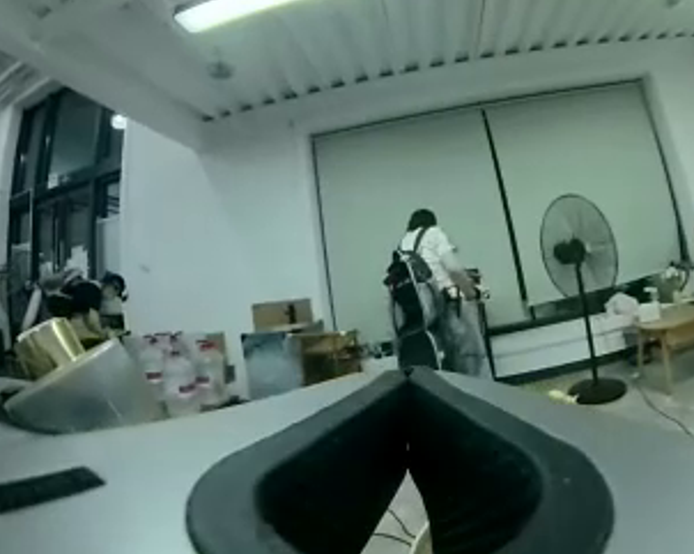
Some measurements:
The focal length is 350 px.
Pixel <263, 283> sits 3.161 meters from the camera.
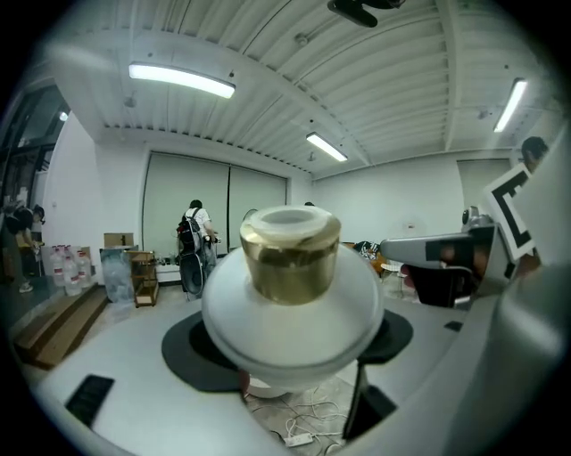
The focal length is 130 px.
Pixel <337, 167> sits 3.513 meters from the camera.
